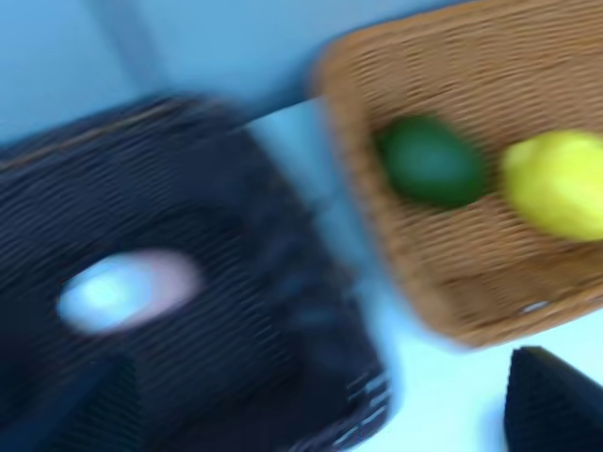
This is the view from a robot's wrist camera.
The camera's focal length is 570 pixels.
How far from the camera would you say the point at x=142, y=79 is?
15.5 inches

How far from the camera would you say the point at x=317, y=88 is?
15.8 inches

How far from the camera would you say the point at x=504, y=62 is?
17.2 inches

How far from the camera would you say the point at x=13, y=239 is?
14.2 inches

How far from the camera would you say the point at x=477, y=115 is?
17.1 inches

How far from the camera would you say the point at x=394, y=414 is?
15.0 inches

